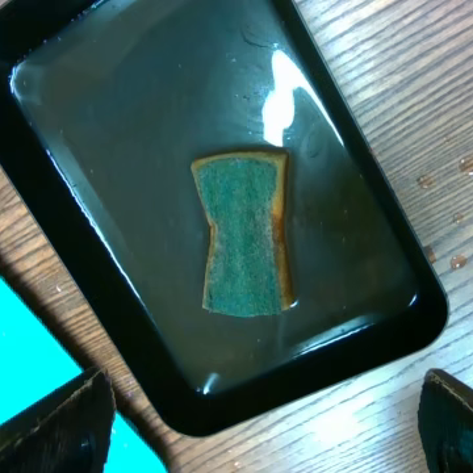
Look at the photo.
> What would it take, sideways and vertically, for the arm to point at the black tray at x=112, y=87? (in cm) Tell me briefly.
Approximately 9.5 cm left and 4.5 cm up.
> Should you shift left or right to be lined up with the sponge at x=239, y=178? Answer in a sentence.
The answer is left.
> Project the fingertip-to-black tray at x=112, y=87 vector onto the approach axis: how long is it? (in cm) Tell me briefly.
Around 20.3 cm forward.
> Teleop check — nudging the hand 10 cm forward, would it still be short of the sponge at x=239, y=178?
Yes
